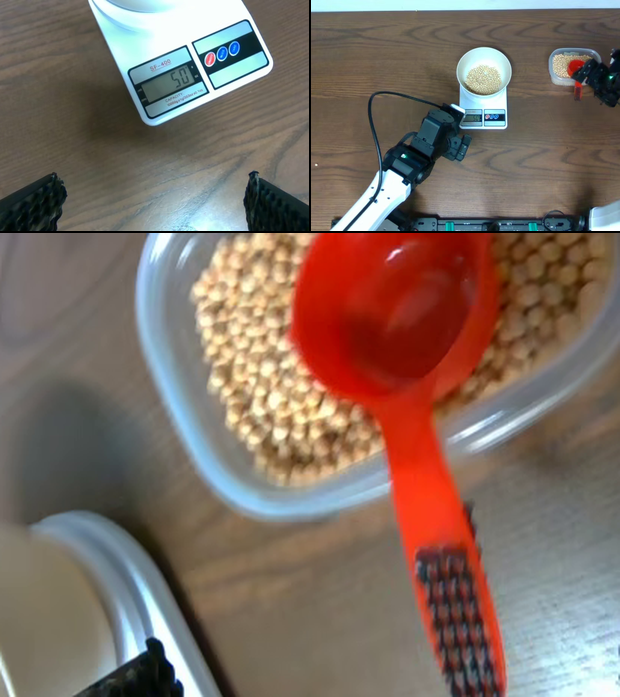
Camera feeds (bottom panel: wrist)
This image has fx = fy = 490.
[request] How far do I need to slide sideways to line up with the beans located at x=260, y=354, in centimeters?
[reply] 4.6 cm left
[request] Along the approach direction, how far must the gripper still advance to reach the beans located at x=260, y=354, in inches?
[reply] 4.5 in
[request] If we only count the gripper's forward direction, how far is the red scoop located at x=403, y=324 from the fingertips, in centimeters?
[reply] 9.8 cm
